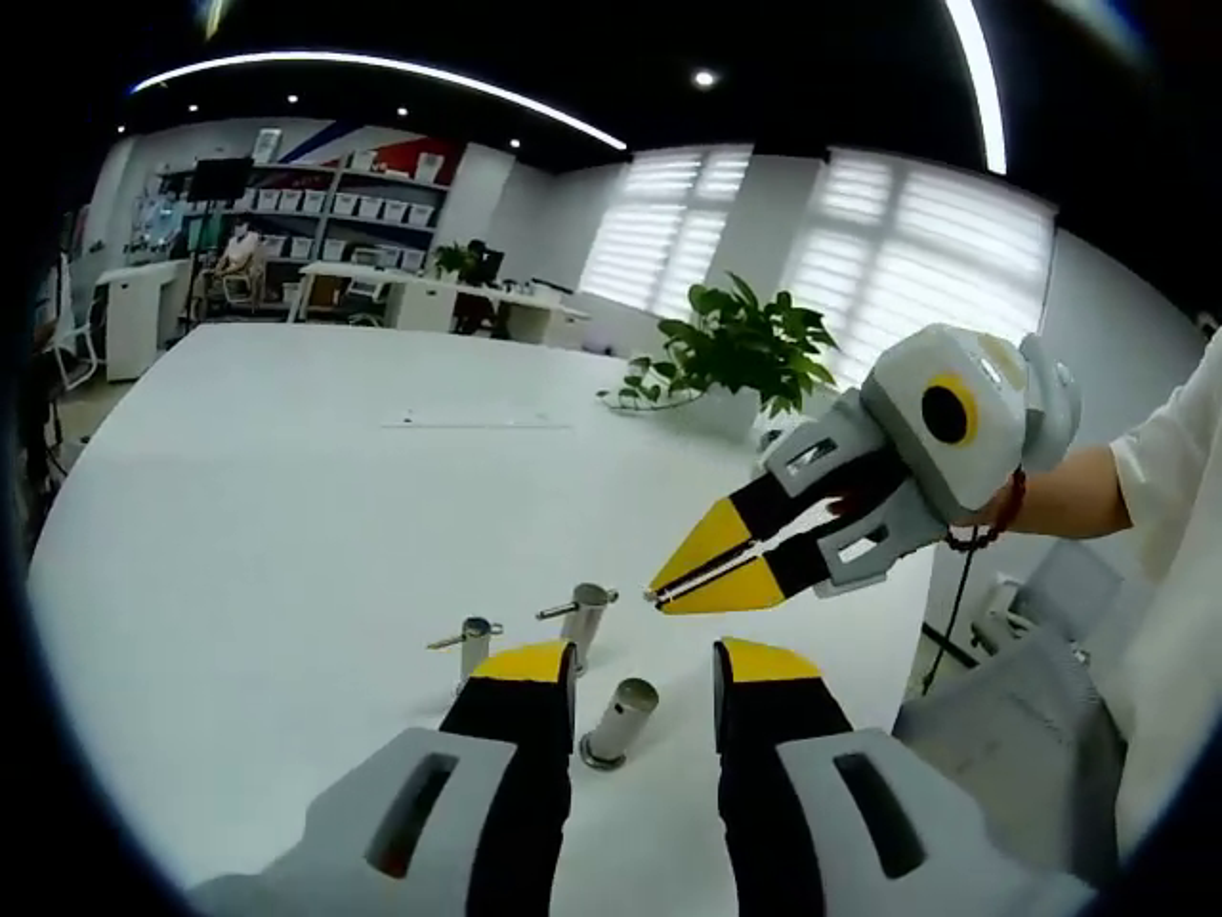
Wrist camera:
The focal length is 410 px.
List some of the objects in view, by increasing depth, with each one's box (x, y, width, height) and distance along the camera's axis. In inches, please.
- silver metal cylinder: [579, 678, 80, 92], 6.5 in
- silver metal cylinder: [561, 583, 56, 91], 8.1 in
- green potted plant: [600, 273, 236, 164], 31.5 in
- white window blind: [579, 147, 171, 170], 130.6 in
- white storage box: [401, 248, 25, 23], 154.7 in

